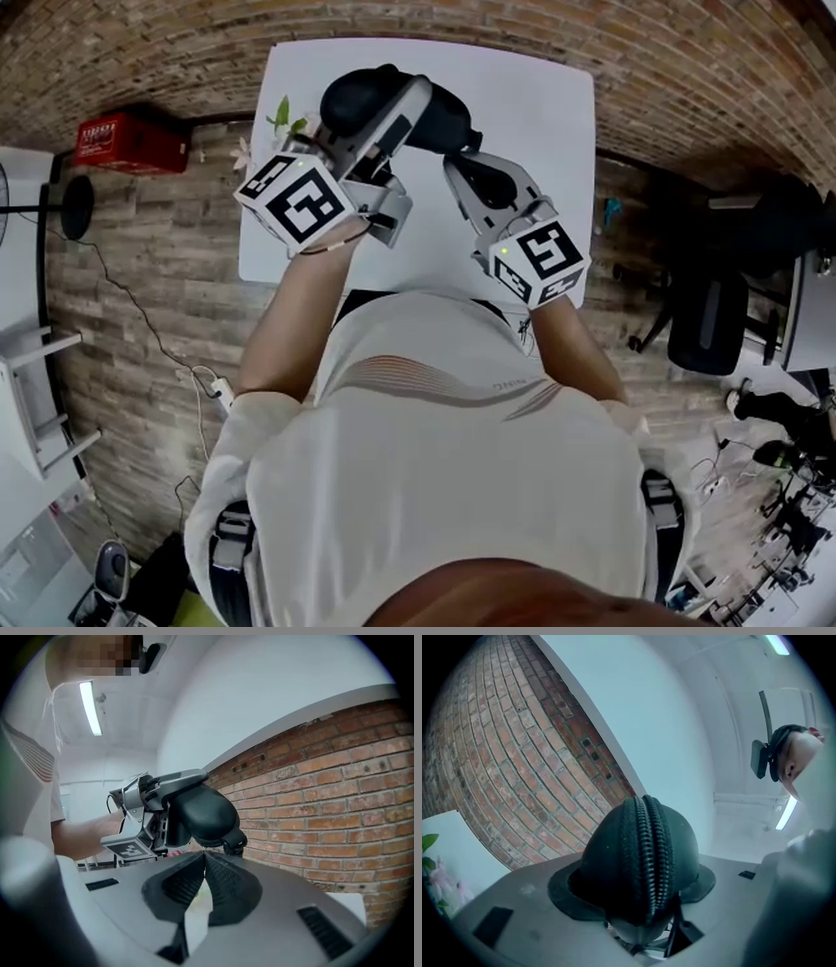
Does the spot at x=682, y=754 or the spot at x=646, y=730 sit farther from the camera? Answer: The spot at x=682, y=754.
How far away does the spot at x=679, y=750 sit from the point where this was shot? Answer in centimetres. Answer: 61 centimeters.
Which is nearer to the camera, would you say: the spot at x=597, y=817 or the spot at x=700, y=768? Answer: The spot at x=597, y=817.
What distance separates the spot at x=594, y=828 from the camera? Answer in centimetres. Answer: 46 centimeters.
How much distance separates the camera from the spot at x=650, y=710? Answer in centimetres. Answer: 43 centimeters.
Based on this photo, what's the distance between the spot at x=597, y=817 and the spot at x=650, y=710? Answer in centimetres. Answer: 66 centimeters.
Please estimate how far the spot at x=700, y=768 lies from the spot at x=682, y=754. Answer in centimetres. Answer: 46 centimeters.
